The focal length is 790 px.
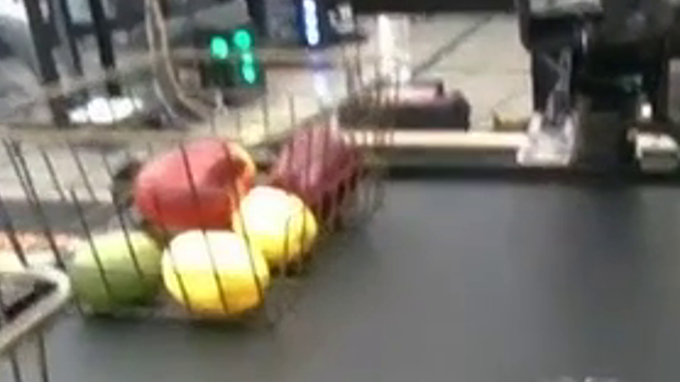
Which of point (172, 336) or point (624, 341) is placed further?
point (172, 336)

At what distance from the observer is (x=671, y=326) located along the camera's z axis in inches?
16.60

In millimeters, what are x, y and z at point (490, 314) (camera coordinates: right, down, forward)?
(90, 74, 466)

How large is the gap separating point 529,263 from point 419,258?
77 mm

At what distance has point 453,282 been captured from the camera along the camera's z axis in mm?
512

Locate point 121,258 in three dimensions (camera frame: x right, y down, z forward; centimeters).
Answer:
(-13.3, 4.4, 53.4)

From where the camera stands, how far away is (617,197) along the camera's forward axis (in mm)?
624

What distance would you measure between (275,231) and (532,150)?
0.920ft

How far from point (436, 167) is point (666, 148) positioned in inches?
8.36

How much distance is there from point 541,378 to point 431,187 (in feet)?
1.033

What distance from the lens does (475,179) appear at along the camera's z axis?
700 mm

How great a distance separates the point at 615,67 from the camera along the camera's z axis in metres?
0.683

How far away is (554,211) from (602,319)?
179 mm

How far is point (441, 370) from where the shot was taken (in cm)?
41.3

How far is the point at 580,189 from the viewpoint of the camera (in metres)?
0.646

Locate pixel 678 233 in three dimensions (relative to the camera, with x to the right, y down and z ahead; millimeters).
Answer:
(244, 29, 541)

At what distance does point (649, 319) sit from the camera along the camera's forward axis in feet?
1.424

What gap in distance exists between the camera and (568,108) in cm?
73.6

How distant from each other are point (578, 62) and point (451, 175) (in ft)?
0.498
